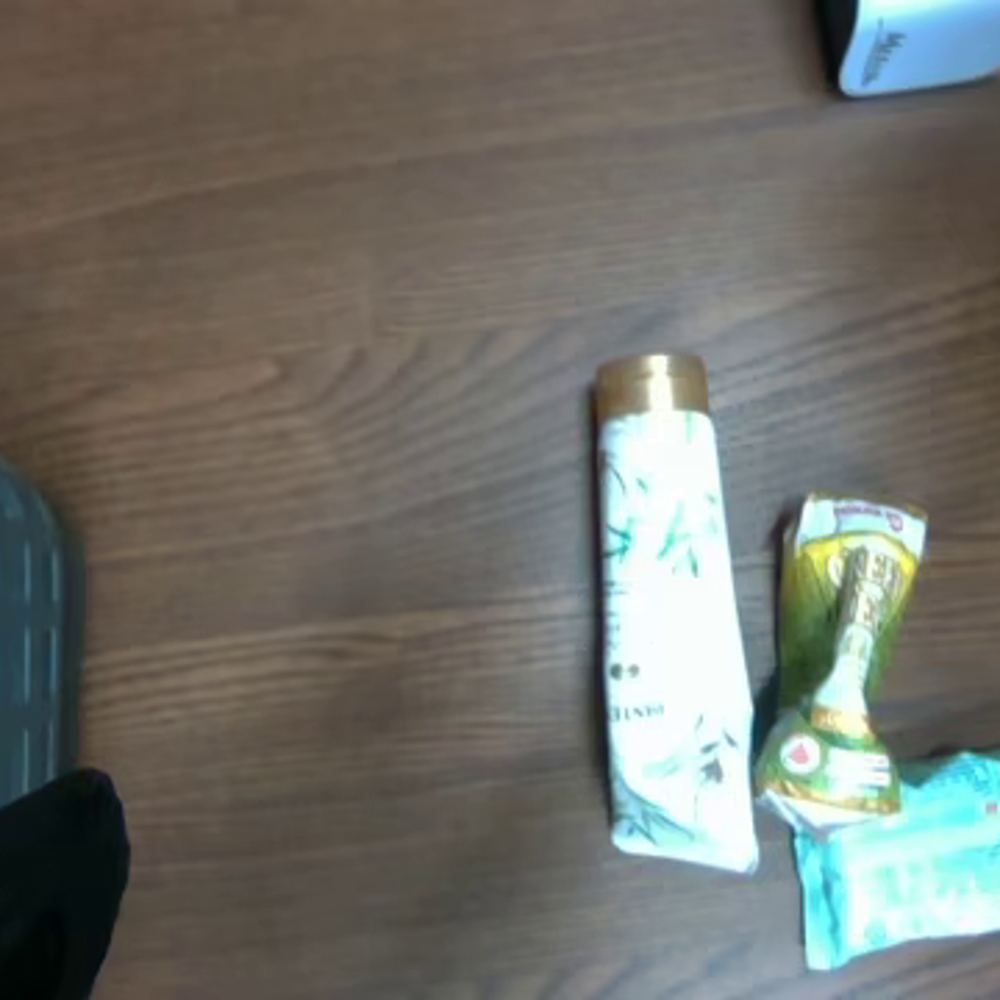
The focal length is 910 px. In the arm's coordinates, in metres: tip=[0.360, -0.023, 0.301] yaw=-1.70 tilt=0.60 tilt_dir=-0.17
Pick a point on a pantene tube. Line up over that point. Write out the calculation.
Pantene tube: pixel (676, 668)
Going straight down, the gripper lands at: (554, 678)
Error right in the image ≈ 0.048 m
Error up in the image ≈ 0.007 m
Image right, in the arm's axes = (cos(yaw), sin(yaw)) = (cos(-1.70), sin(-1.70)) = (-0.129, -0.992)
Image up, in the arm's axes = (-sin(yaw), cos(yaw)) = (0.992, -0.129)
Move = error right × image right + error up × image up = 0.048 × (-0.129, -0.992) + 0.007 × (0.992, -0.129) = (0.001, -0.049) m
New position = tip + move = (0.360, -0.023) + (0.001, -0.049) = (0.361, -0.072) m
Distance to move = √(0.001² + (-0.049)²) = 0.049 m
Already lined up (within 0.02 m)? 0.049 ≥ 0.02, so no
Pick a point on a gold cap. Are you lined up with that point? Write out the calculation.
Gold cap: pixel (645, 384)
Going straight down, the gripper lands at: (554, 678)
Error right in the image ≈ 0.036 m
Error up in the image ≈ 0.123 m
Image right, in the arm's axes = (cos(yaw), sin(yaw)) = (cos(-1.70), sin(-1.70)) = (-0.129, -0.992)
Image up, in the arm's axes = (-sin(yaw), cos(yaw)) = (0.992, -0.129)
Move = error right × image right + error up × image up = 0.036 × (-0.129, -0.992) + 0.123 × (0.992, -0.129) = (0.117, -0.052) m
New position = tip + move = (0.360, -0.023) + (0.117, -0.052) = (0.477, -0.075) m
Distance to move = √(0.117² + (-0.052)²) = 0.128 m
Lined up (within 0.02 m)? 0.128 ≥ 0.02, so no
